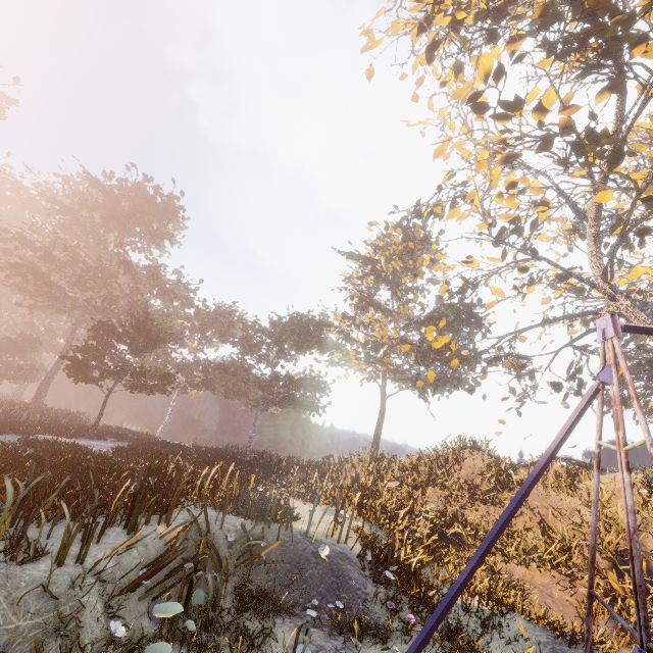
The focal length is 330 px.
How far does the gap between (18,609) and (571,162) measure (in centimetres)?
2063

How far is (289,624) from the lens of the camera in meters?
6.52

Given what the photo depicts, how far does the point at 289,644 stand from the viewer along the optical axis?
5.87 m

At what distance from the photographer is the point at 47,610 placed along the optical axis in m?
4.06

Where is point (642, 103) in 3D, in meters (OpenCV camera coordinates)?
(13.99, -9.88, 14.47)

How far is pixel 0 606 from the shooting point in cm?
390

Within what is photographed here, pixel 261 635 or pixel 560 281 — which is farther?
pixel 560 281

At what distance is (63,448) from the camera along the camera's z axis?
1384 cm

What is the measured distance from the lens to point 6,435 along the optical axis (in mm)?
16031

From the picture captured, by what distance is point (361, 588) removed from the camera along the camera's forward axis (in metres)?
7.68

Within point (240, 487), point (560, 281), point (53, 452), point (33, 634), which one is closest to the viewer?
point (33, 634)

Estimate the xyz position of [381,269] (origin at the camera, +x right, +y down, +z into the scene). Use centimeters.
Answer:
(699, -725, 4178)

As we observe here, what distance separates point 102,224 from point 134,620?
37967 millimetres

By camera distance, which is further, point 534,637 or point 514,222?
point 514,222

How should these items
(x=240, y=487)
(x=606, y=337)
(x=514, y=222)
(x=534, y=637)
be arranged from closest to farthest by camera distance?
(x=606, y=337), (x=534, y=637), (x=240, y=487), (x=514, y=222)

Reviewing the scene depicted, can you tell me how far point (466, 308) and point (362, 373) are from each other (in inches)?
579

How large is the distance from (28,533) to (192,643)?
3.47 meters

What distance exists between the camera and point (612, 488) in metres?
14.4

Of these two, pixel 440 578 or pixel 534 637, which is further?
pixel 440 578

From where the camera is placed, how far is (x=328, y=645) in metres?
6.05

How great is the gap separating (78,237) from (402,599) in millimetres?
46501

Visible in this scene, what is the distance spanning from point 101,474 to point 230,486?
4.09 metres

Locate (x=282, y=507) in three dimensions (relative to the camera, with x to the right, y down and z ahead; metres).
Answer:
(-1.33, 5.45, 9.82)
